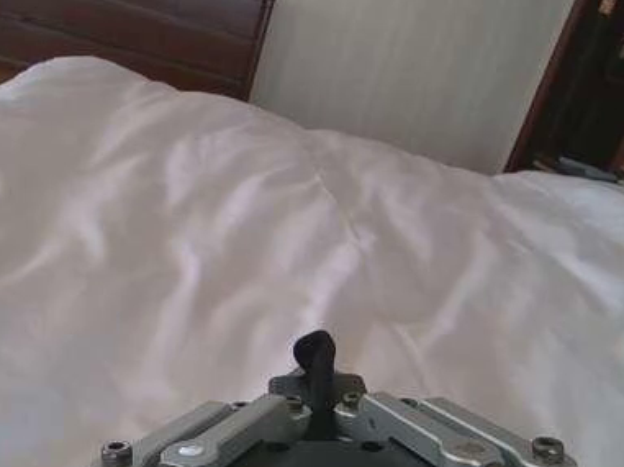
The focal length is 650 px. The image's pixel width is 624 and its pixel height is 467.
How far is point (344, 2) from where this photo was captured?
3234mm

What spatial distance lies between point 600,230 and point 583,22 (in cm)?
245.2

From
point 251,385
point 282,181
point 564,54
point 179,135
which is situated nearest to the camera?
point 251,385

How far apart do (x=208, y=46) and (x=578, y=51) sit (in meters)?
1.92

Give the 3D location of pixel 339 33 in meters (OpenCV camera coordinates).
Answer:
(0.139, -1.012, 3.288)

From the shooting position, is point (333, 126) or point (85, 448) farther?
point (333, 126)

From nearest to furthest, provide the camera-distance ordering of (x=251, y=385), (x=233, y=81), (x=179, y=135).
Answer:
(x=251, y=385) < (x=179, y=135) < (x=233, y=81)

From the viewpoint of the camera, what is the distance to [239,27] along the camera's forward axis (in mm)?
2708

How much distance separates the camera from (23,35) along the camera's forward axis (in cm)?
257.5

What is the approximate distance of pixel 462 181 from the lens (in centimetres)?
135.8

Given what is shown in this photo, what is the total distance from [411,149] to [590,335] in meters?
2.96

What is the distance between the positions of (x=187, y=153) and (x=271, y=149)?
164 millimetres

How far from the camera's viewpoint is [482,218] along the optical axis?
104.2cm

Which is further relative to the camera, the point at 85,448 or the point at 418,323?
the point at 418,323

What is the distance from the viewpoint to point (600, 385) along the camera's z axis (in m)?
0.58

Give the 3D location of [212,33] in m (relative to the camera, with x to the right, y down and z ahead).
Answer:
(-0.420, -0.839, 2.697)

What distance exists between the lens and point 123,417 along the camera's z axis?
0.36 meters

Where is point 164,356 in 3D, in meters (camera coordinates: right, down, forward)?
(-0.098, 0.082, 0.424)

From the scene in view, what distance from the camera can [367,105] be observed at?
3451mm

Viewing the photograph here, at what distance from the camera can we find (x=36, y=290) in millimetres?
430

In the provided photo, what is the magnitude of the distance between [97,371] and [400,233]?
0.52m

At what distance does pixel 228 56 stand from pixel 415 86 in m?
1.15

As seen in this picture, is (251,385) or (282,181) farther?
(282,181)
